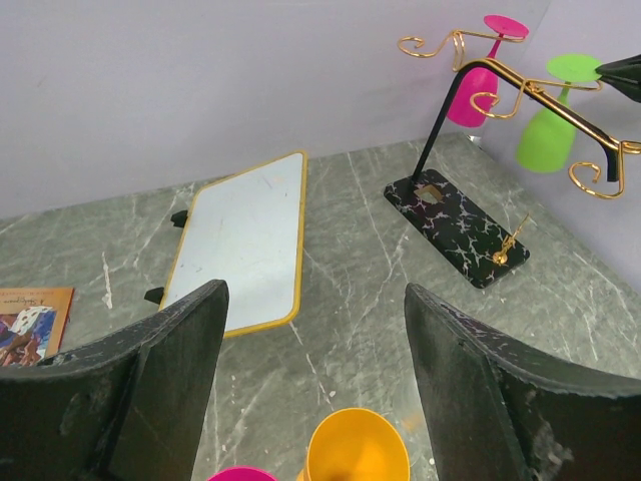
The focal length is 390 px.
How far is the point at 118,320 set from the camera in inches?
20.81

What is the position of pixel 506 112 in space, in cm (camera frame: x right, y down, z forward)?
(42.7, -29.8, 89.0)

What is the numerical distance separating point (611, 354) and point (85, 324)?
77.1cm

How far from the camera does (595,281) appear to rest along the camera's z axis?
2.284 feet

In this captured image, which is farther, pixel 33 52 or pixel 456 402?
pixel 33 52

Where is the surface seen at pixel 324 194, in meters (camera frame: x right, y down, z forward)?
(0.009, -0.091, 0.745)

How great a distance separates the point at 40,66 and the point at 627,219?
966 mm

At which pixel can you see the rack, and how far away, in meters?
[531, 95], 0.526 meters

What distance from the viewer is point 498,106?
90.4 centimetres

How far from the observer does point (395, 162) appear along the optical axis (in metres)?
0.84

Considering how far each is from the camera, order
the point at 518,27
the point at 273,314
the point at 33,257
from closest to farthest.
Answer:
1. the point at 273,314
2. the point at 33,257
3. the point at 518,27

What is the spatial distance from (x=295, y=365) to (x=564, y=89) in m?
0.56

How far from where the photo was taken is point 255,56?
596 mm

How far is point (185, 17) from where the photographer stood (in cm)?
51.4

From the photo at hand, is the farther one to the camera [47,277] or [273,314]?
[47,277]

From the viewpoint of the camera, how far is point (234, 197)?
0.60m

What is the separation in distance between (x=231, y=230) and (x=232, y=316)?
0.480ft

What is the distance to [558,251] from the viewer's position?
0.73m
